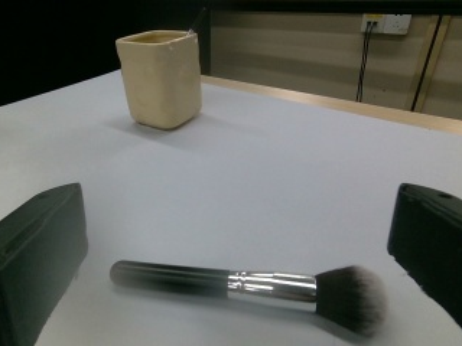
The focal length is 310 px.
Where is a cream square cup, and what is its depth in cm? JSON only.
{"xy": [159, 52], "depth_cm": 35.0}
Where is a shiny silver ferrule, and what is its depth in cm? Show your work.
Location: (285, 286)
Edges: (228, 283), (314, 289)
Apparent size = √((314 − 228)² + (289 − 283)²) = 86 px
Real size ≈ 4.9 cm
Depth = focal length × real size / apparent size = 310 × 4.9 / 86 = 17.7 cm
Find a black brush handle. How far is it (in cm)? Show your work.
Location: (181, 278)
Edges: (110, 272), (226, 283)
Apparent size = √((226 − 110)² + (283 − 272)²) = 117 px
Real size ≈ 7.7 cm
Depth = focal length × real size / apparent size = 310 × 7.7 / 117 = 20.4 cm
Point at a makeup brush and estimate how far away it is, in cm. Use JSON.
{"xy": [344, 291], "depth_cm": 16.8}
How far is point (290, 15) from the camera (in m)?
1.412
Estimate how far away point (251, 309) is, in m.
0.188
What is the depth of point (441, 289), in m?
0.070
